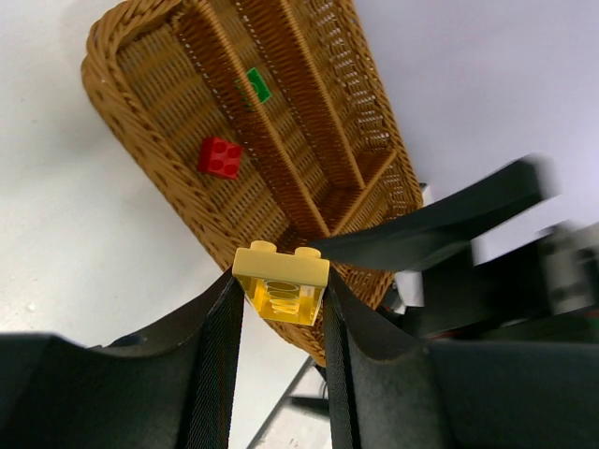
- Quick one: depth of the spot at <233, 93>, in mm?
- approximately 324 mm
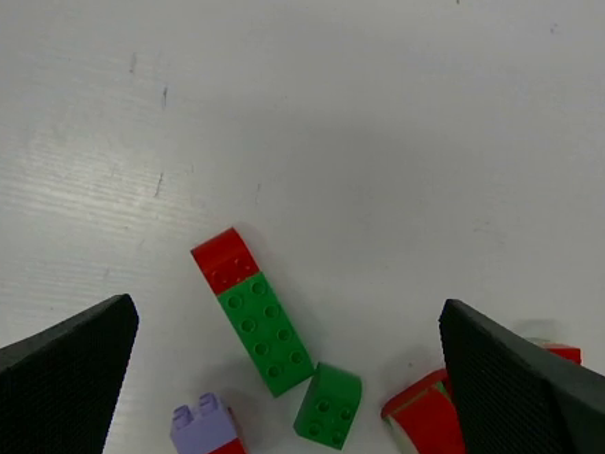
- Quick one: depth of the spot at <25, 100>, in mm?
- approximately 335 mm
